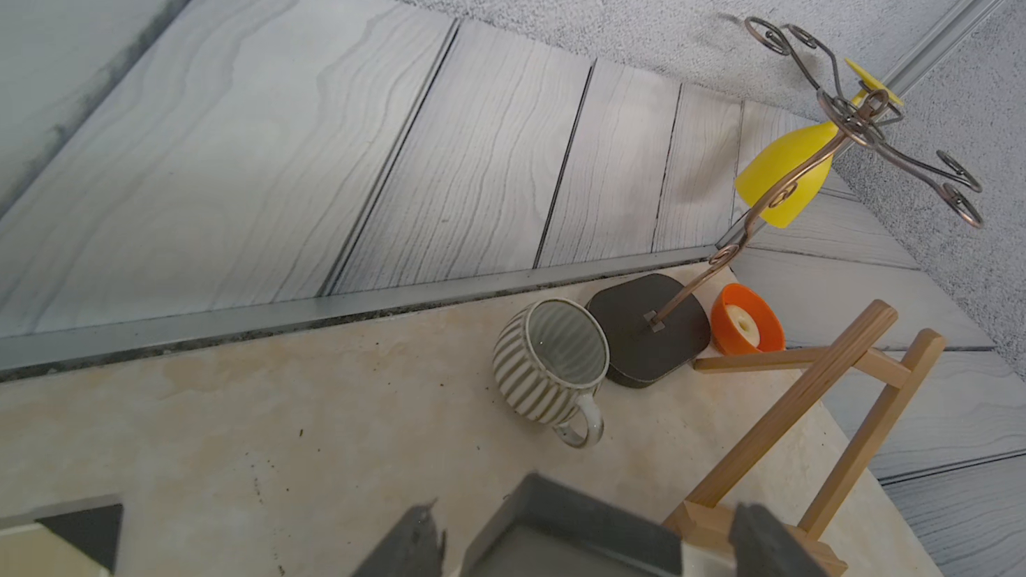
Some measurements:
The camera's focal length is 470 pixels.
- object width the striped mug (centimeters): 9.8
- the striped mug depth (centimeters): 38.1
